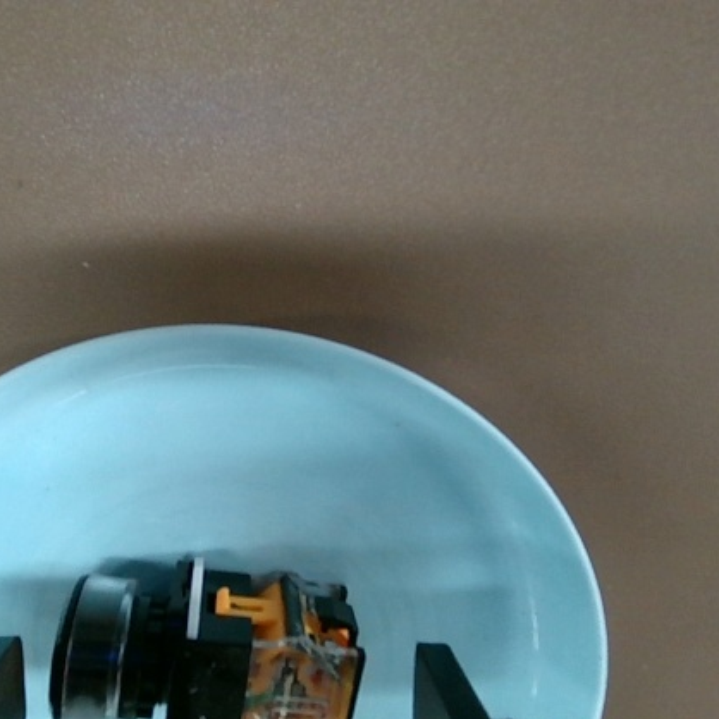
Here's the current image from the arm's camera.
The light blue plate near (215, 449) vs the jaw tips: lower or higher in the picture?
higher
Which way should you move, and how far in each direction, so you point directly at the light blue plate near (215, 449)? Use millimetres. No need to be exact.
2 left, 52 up
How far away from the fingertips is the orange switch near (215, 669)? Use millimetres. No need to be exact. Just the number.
17
